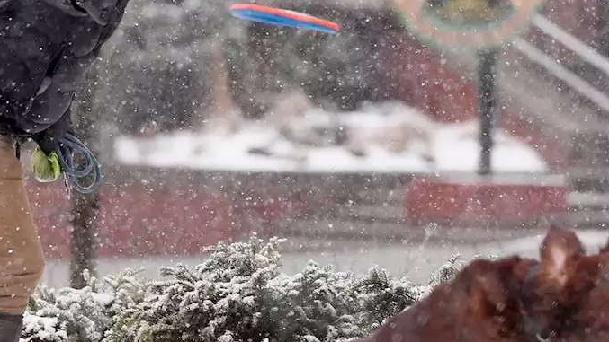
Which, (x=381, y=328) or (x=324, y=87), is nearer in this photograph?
(x=381, y=328)

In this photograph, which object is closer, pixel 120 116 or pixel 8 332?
pixel 8 332

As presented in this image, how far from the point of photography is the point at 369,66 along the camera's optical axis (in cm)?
3419

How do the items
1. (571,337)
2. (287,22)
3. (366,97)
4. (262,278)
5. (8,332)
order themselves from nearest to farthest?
(571,337), (8,332), (262,278), (287,22), (366,97)

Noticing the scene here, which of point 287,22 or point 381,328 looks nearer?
point 381,328

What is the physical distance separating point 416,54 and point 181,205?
5.88m

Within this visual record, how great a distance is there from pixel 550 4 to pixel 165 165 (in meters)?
8.24

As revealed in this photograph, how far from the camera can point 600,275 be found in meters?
4.87

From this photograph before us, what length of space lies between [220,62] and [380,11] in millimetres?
3737

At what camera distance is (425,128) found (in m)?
34.6

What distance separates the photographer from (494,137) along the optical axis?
34.3 metres

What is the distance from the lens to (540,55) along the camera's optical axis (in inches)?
1440

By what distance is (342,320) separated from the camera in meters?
10.9

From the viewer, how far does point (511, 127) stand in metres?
34.9

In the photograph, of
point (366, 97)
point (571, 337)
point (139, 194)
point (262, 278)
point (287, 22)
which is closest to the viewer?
point (571, 337)

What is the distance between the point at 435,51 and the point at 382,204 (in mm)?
2661

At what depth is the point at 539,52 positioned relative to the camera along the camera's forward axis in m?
36.6

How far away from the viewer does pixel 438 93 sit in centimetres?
3470

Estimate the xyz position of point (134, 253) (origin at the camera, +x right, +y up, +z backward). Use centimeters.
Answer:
(-200, -97, -2865)

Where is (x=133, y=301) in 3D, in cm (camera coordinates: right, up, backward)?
(-82, -63, -1177)

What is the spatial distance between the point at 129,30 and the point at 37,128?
22343mm

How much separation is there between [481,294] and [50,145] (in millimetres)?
3188

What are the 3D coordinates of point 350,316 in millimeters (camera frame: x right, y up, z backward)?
(204, -649, -10884)
